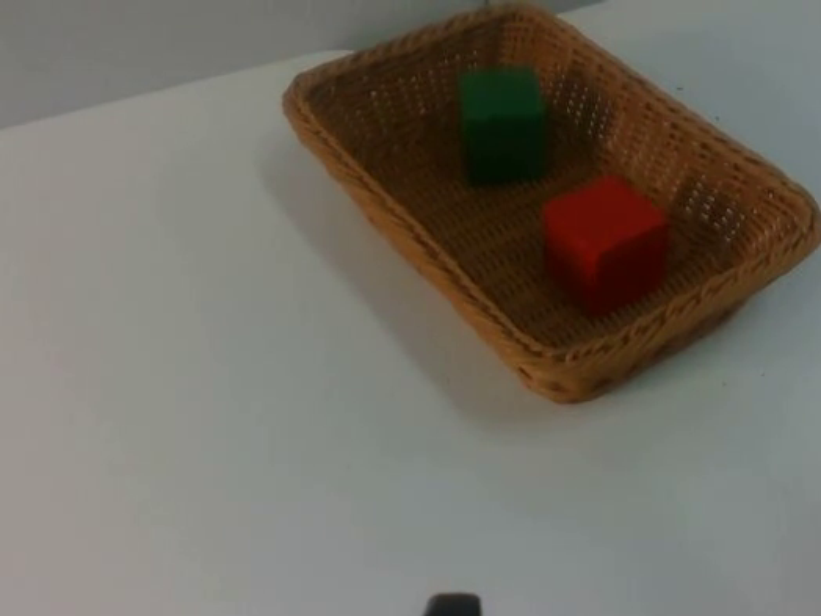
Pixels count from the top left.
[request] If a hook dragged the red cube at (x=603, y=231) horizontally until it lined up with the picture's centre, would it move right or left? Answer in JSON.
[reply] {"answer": "left"}
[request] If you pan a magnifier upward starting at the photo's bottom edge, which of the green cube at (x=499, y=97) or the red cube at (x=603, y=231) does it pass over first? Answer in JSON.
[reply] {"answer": "the red cube"}
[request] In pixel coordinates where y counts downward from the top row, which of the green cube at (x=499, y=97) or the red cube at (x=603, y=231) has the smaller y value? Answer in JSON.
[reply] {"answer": "the green cube"}
